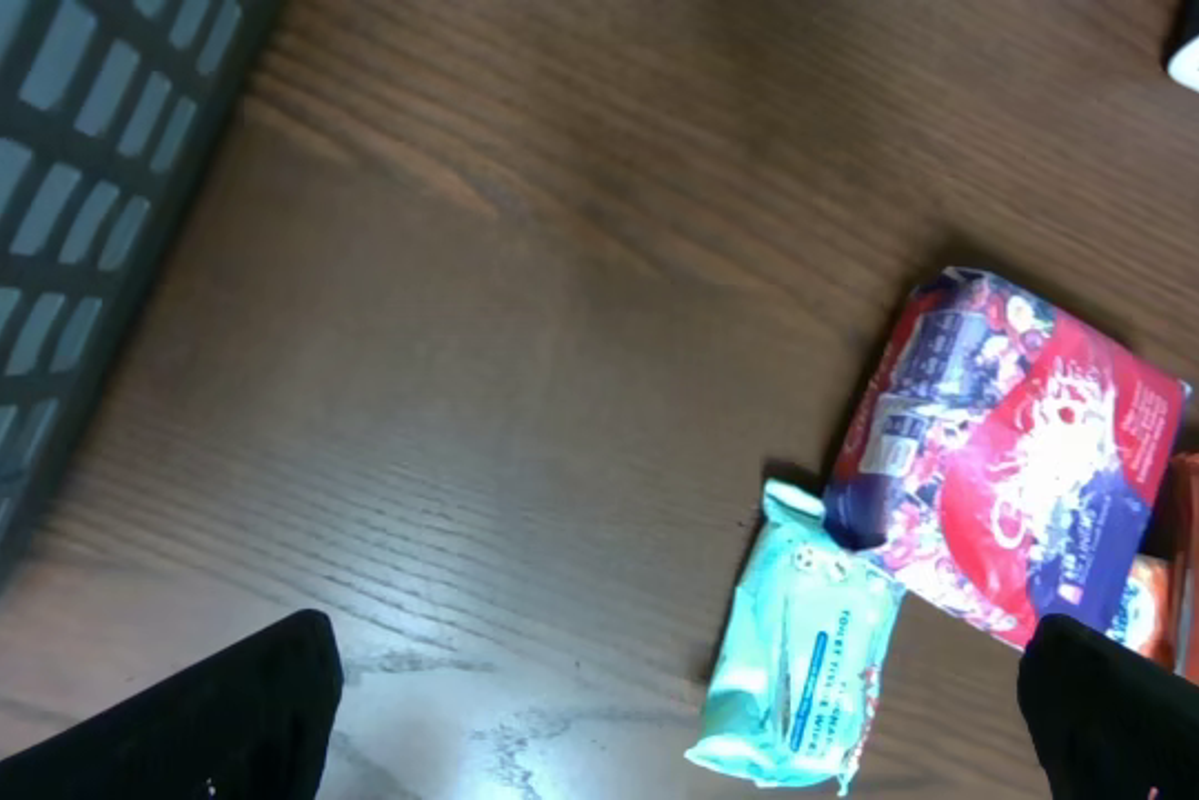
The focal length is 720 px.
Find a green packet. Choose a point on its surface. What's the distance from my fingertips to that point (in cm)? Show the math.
Where the fingertips would meet: pixel (669, 656), depth: about 9.5 cm
Green packet: pixel (791, 701), depth: about 29.4 cm
Forward = object depth - fingertip depth = 29.4 - 9.5 = 19.9 cm
Right of the fingertips: about 4.8 cm
Down from the fingertips: about 8.9 cm
Straight-line distance = sqrt(forward^2 + right^2 + down^2) = sqrt(19.9^2 + 4.8^2 + 8.9^2) = 22.3 cm
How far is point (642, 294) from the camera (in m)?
0.314
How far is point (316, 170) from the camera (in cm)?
29.0
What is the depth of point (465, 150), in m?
0.299
